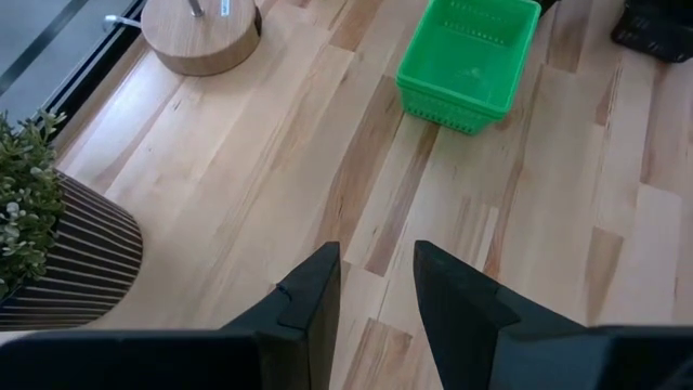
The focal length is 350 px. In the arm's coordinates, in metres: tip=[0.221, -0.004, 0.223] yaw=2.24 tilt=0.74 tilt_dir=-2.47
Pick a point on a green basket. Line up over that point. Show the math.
Green basket: pixel (462, 64)
Spot straight below the gripper: (361, 315)
Error right in the image ~ 0.131 m
Error up in the image ~ 0.296 m
Image right, in the arm's axes = (cos(yaw), sin(yaw)) = (cos(2.24), sin(2.24)) = (-0.620, 0.784)
Image up, in the arm's axes = (-sin(yaw), cos(yaw)) = (-0.784, -0.620)
Move = error right * image right + error up * image up = 0.131 * (-0.620, 0.784) + 0.296 * (-0.784, -0.620) = (-0.313, -0.081) m
Goal = tip + move = (0.221, -0.004) + (-0.313, -0.081) = (-0.092, -0.085) m
Length of the move = sqrt((-0.313)**2 + (-0.081)**2) = 0.323 m
Already lined up (within 0.02 m)? 0.323 >= 0.02, so no
